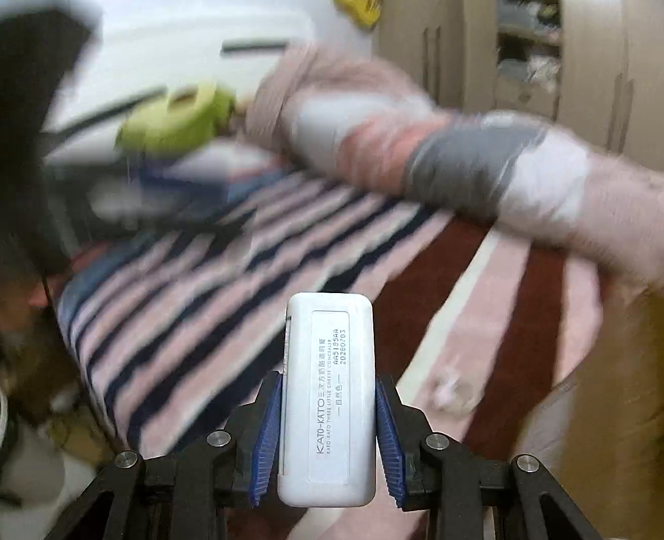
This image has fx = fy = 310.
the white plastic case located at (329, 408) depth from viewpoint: 4 inches
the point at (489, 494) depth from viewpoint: 2 inches
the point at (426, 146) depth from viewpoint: 21 inches
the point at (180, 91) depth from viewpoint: 27 inches
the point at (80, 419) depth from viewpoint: 24 inches
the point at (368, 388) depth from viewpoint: 4 inches
